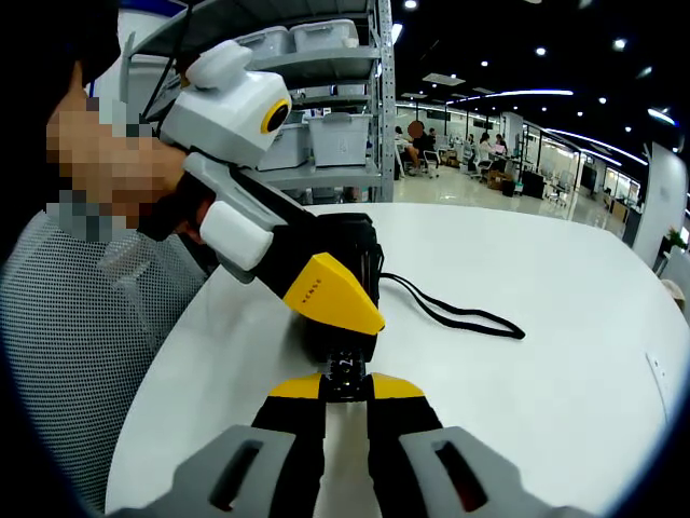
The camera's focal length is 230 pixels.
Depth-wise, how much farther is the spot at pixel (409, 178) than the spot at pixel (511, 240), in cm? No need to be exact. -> 374cm, approximately.
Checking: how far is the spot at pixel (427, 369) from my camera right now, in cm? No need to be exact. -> 14cm or so.
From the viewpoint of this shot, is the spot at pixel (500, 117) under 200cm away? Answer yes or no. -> no
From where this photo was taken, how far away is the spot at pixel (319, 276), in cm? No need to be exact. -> 11cm, roughly.
